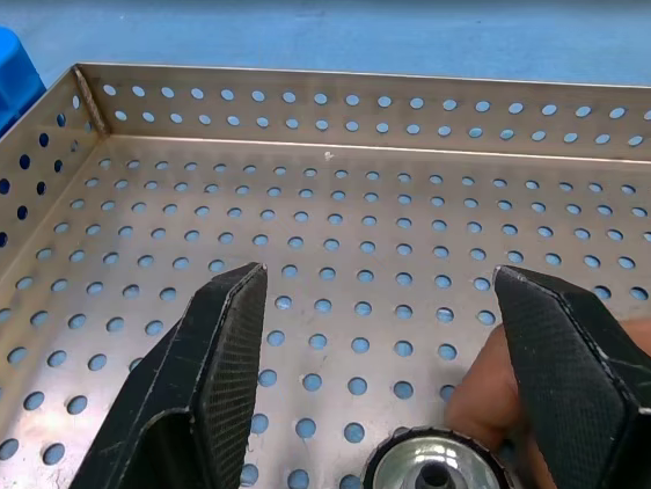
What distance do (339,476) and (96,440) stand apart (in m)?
0.098

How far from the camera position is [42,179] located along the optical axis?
209 millimetres

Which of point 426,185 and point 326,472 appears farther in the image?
point 426,185

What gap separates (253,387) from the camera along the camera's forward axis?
0.087 meters

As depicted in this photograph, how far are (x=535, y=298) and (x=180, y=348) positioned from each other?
0.064 m

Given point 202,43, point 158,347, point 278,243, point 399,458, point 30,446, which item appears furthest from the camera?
point 202,43

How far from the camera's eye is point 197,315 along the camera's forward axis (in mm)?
76

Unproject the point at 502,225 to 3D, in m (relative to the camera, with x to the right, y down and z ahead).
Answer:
(0.079, -0.009, 0.204)

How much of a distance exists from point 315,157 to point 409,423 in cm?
13.8

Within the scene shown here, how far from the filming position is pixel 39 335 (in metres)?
0.172

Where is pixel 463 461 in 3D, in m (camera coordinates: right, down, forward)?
(0.035, 0.054, 0.114)

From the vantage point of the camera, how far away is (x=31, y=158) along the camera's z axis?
202mm

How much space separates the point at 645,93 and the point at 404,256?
0.475 ft

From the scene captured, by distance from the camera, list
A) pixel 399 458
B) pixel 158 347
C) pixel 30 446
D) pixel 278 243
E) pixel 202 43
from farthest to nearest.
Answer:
pixel 202 43, pixel 278 243, pixel 30 446, pixel 399 458, pixel 158 347

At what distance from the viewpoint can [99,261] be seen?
0.636ft

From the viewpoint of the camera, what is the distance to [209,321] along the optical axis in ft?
0.243

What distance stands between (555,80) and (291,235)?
193 mm

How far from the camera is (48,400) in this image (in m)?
0.156

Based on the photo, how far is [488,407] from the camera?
0.124 metres

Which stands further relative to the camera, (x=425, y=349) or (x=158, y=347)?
(x=425, y=349)

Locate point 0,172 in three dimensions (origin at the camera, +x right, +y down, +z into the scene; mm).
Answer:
(-135, -30, 186)

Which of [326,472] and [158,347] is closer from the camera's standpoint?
[158,347]

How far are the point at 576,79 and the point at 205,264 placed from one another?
9.53 inches
